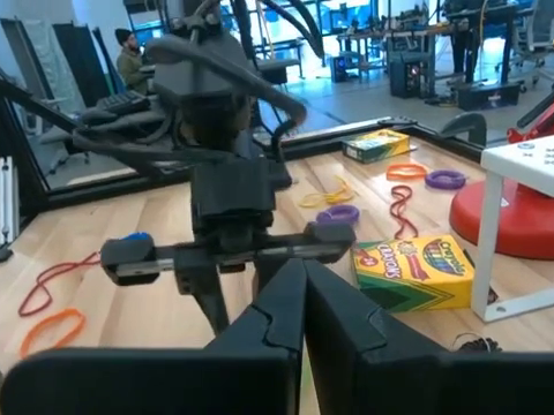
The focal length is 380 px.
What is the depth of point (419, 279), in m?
0.30
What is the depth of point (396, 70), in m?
4.34
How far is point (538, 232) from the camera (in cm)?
34.1
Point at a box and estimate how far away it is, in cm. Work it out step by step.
Pixel: (382, 144)
Edges: (345, 155), (409, 136)
Size in the image = √((409 - 345)² + (155 - 136)²) = 67 px
Real size ≈ 11.5 cm
Distance from the camera = focal length · real size / size in the image = 380 · 11.5 / 67 = 65.2 cm
